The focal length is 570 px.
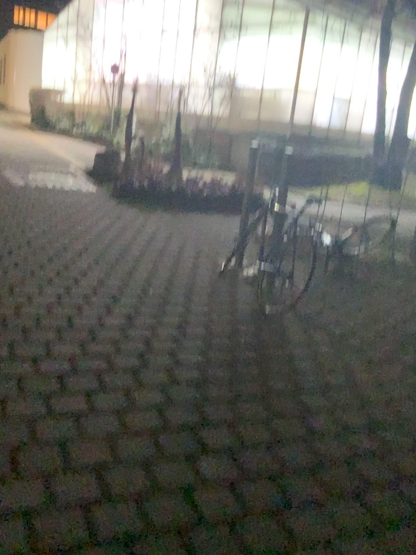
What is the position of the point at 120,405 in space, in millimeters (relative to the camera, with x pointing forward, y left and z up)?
(2795, 427, -625)

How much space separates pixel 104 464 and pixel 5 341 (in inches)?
49.5

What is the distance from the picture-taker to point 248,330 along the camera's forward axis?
4051mm

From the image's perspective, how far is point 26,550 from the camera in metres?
1.85

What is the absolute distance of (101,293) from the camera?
435 cm

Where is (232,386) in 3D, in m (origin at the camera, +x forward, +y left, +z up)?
(3.17, -0.14, -0.61)

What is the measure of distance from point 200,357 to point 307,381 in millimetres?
654

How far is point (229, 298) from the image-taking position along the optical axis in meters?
4.72

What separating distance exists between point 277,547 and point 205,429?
2.44 feet

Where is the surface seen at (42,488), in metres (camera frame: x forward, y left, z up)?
(2.14, 0.62, -0.79)

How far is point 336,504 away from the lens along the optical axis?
2.33 m

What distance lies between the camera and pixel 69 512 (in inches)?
80.6

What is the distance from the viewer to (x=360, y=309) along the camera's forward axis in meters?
4.90

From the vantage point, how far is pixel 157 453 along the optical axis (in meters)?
2.46

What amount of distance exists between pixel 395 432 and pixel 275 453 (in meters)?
0.75

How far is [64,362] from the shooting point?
10.3 feet
